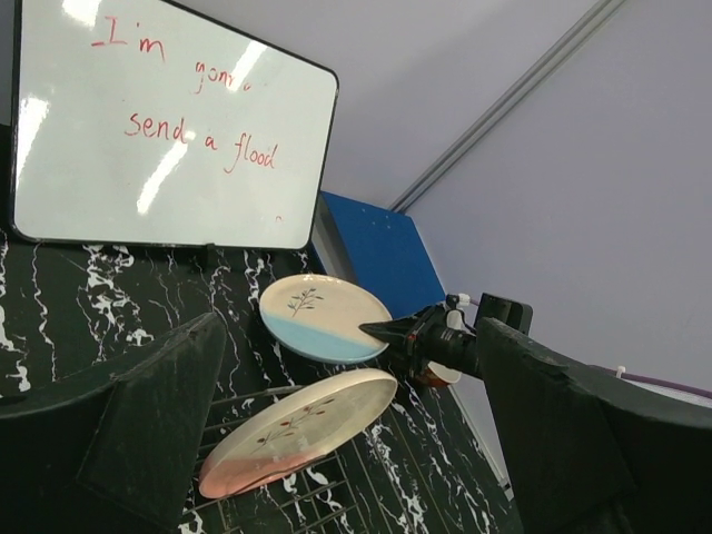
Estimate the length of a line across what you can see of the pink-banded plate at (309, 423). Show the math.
Physical size ~ 19.2 cm
Edge pixels: (199, 483), (394, 378)
Size in pixels = sqrt((394 - 199)**2 + (483 - 378)**2) = 221 px
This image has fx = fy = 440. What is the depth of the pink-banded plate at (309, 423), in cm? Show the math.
Distance = focal length * physical size / size in pixels = 440 * 19.2 / 221 = 38.2 cm
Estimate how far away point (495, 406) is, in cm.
12.9
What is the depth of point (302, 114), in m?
0.670
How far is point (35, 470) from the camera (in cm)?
6.0
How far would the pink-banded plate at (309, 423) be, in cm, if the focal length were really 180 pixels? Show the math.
Distance = focal length * physical size / size in pixels = 180 * 19.2 / 221 = 15.6 cm
